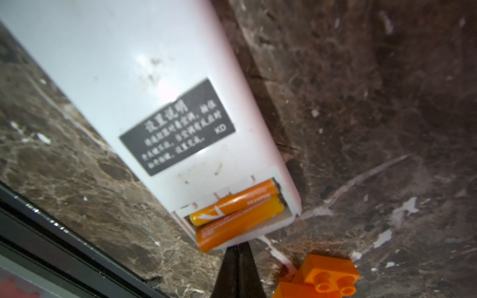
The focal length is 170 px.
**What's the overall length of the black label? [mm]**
35

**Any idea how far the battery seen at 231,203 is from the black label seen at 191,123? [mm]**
35

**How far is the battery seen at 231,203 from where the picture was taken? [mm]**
70

